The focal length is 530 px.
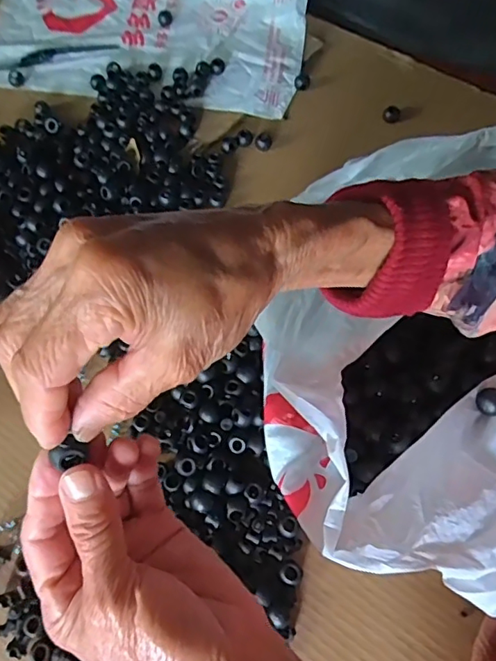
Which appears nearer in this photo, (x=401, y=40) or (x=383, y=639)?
(x=383, y=639)

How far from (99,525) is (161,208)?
0.329 meters

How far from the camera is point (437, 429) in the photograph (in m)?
0.294

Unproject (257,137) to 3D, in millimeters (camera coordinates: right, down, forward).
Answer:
(7, -185, 521)

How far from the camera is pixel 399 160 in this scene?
40.0cm

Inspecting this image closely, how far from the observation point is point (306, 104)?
1.828 feet

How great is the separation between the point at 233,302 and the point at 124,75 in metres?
0.450

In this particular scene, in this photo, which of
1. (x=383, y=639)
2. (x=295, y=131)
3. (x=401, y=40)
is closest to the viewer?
(x=383, y=639)

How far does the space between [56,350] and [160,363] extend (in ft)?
0.115

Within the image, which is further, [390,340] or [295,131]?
[295,131]

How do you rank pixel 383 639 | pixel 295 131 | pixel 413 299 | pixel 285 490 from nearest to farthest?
pixel 413 299 → pixel 285 490 → pixel 383 639 → pixel 295 131

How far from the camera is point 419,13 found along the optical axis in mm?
578

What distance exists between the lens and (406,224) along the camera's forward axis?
0.789ft

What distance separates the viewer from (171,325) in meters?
0.173

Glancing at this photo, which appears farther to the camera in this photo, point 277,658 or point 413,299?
point 413,299

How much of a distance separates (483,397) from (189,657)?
0.700 ft

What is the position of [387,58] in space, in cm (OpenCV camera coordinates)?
(14.7, -28.8, 59.4)

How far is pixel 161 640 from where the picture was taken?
0.186 m

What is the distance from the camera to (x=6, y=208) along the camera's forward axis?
43.8 cm

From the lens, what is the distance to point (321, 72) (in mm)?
573

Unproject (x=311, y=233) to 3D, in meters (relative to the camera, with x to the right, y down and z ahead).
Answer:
(0.024, -0.037, 0.208)

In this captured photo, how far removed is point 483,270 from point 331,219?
0.348 ft

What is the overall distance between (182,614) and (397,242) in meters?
0.178
